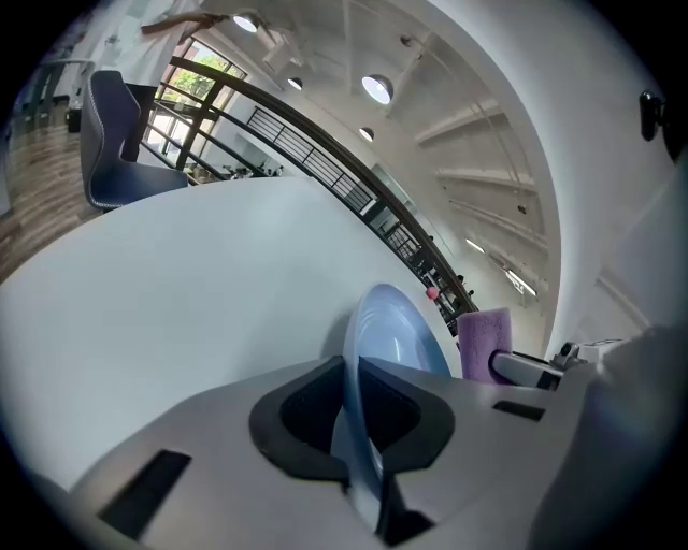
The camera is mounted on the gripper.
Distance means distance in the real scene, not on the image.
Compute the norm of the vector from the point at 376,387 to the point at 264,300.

12 centimetres

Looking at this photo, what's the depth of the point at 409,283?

74 centimetres

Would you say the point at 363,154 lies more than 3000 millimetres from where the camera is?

yes

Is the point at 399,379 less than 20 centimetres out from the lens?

yes

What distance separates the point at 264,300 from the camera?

15 centimetres

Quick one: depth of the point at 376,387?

8 centimetres

